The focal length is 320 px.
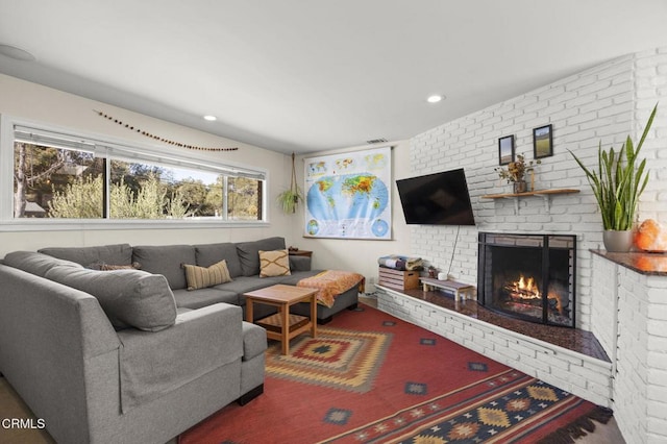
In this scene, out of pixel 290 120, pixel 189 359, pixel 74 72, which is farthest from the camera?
pixel 290 120

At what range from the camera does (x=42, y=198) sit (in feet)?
9.70

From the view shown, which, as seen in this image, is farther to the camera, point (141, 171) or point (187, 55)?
point (141, 171)

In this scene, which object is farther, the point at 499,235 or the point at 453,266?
the point at 453,266

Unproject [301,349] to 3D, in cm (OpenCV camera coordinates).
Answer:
(-29, 117, 296)

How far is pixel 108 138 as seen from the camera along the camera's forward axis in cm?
328

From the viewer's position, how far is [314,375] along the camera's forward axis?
8.13ft

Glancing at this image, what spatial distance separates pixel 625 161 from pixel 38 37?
4037mm

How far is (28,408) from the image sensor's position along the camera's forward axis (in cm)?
197

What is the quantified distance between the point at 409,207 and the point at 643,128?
7.44 feet

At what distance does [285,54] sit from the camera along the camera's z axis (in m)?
2.29

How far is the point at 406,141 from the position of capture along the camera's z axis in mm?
4422

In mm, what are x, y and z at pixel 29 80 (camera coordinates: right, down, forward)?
(-2585, -1202, 2756)

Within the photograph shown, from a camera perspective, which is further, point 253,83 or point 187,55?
point 253,83

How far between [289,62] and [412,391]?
252 centimetres

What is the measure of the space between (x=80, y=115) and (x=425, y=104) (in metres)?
3.32

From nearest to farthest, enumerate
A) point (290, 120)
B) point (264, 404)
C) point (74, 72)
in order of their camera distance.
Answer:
1. point (264, 404)
2. point (74, 72)
3. point (290, 120)

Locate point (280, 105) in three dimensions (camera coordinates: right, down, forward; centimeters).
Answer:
(-53, -117, 327)

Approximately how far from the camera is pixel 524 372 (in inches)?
99.0

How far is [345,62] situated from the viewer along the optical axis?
2.40 metres

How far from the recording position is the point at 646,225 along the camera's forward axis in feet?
6.97

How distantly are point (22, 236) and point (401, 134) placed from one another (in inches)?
159

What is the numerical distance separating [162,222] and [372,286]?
294 cm
